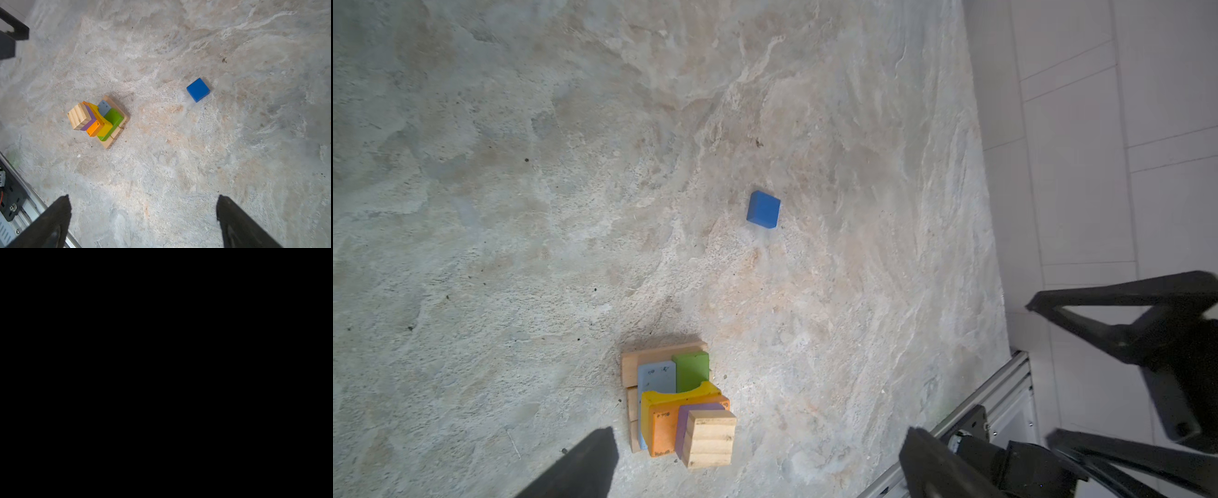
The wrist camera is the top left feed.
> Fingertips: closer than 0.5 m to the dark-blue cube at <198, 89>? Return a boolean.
True
